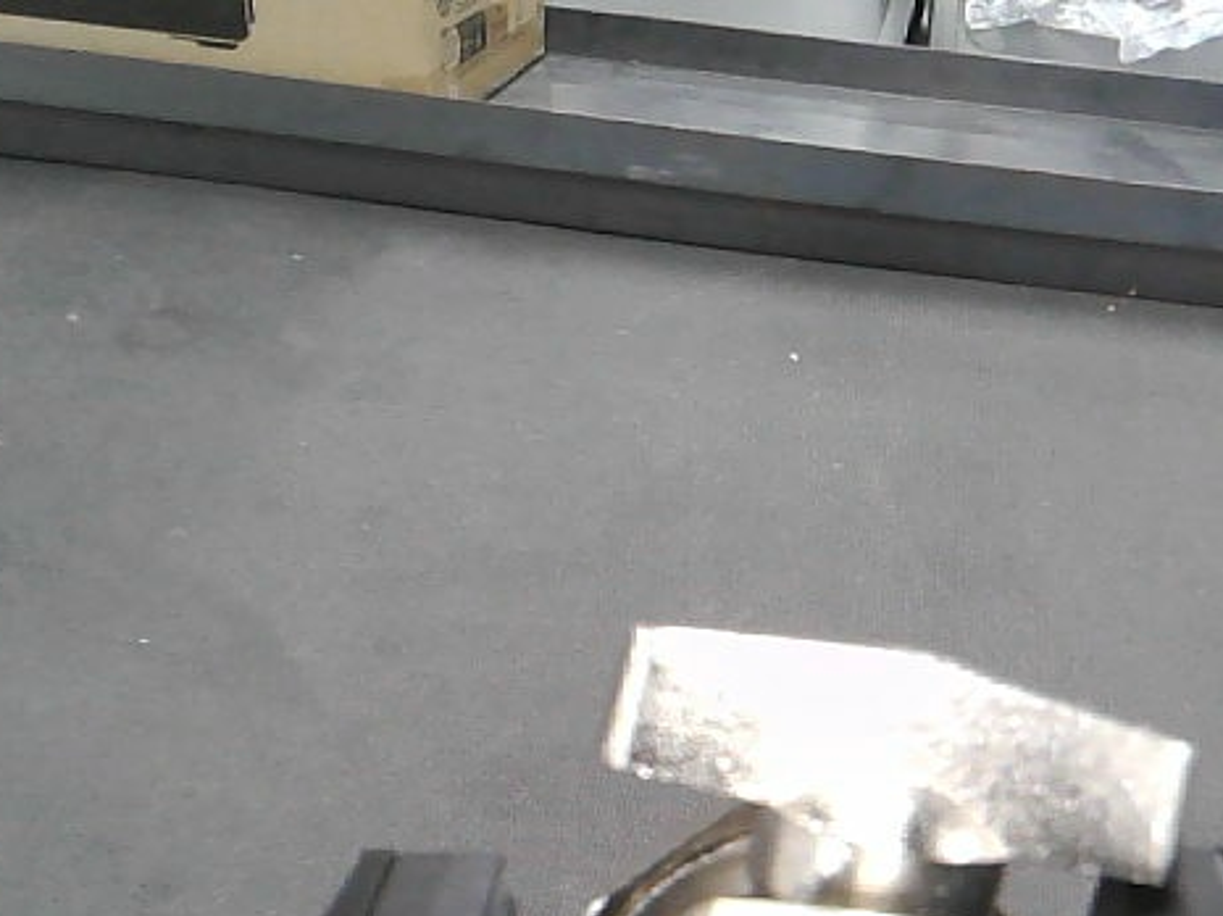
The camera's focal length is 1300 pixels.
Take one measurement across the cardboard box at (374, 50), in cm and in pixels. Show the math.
True size ≈ 34.1 cm
Edges: (72, 50), (540, 50)
Apparent size = 540 - 72 = 468 px
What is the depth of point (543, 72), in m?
1.06
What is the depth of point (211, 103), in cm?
82.8
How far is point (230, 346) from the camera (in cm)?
73.7
